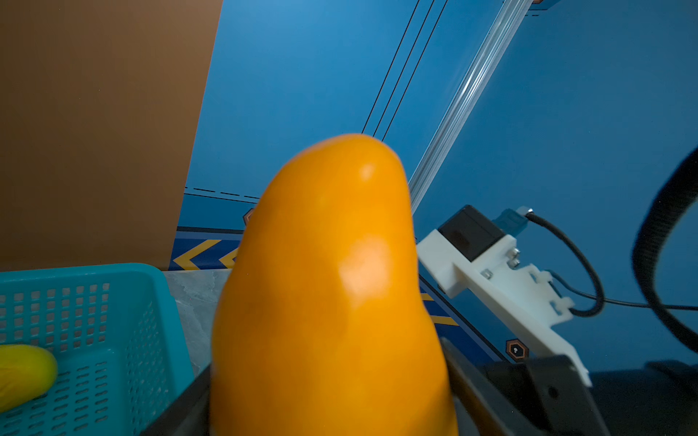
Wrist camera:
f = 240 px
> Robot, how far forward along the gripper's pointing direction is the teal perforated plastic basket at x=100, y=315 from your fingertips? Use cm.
15 cm
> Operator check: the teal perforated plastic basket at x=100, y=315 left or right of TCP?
left
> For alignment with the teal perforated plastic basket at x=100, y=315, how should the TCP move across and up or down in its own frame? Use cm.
left: 29 cm, then down: 15 cm
